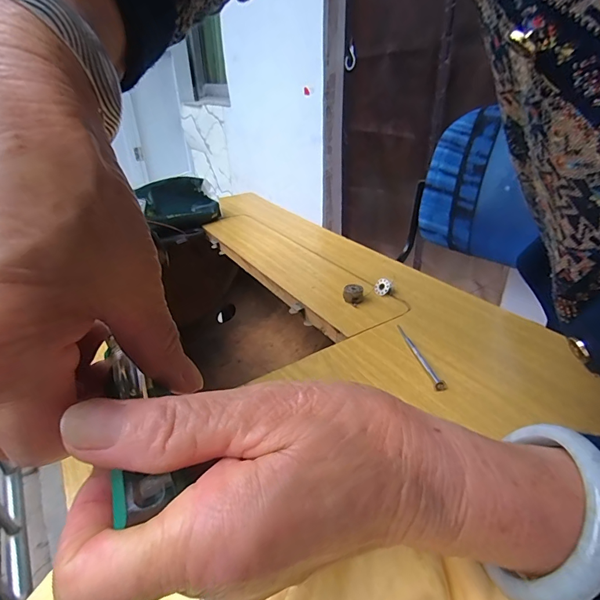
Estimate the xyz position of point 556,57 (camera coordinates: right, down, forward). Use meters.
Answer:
(0.095, -0.090, 0.142)

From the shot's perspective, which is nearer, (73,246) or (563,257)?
(73,246)

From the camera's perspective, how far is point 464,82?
114.7cm

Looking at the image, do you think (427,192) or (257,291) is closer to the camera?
(257,291)

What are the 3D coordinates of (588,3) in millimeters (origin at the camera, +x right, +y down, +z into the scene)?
(96, -98, 128)

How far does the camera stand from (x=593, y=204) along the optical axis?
0.529ft

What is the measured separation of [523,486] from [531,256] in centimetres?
38.1

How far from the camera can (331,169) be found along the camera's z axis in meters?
1.686

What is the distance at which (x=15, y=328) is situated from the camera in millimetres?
95

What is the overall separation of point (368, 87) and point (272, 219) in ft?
3.359

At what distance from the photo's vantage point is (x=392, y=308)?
431 millimetres

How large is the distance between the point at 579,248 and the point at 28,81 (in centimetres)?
21.9

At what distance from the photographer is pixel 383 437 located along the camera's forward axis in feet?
0.415

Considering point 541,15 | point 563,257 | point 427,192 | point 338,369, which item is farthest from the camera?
point 427,192

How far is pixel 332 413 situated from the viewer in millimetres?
127

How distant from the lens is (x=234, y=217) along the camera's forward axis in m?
0.723

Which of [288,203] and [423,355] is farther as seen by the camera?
[288,203]

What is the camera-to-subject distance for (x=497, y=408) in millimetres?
298

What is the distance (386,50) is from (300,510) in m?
1.584

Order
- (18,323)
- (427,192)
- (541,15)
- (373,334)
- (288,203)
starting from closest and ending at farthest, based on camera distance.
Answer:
(18,323)
(541,15)
(373,334)
(427,192)
(288,203)

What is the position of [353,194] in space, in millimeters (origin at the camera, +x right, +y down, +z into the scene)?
(239, -469, 1710)

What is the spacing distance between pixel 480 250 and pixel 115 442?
1037 mm
